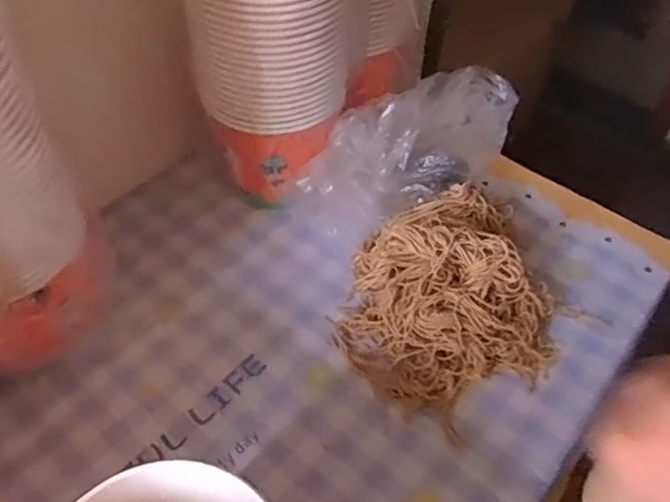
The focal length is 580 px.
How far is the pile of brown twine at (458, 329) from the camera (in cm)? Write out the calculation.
Endpoints: (336, 346), (509, 210)
Real span ≈ 22.7 cm
Span in pixels = √((509 − 336)² + (346 − 210)²) = 220 px
Distance from the camera = focal length × real span ÷ span in pixels = 580 × 22.7 ÷ 220 = 59.8 cm
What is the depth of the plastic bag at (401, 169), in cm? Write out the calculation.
Endpoints: (291, 217), (509, 84)
Real span ≈ 30.6 cm
Span in pixels = √((509 − 291)² + (217 − 84)²) = 255 px
Distance from the camera = focal length × real span ÷ span in pixels = 580 × 30.6 ÷ 255 = 69.6 cm
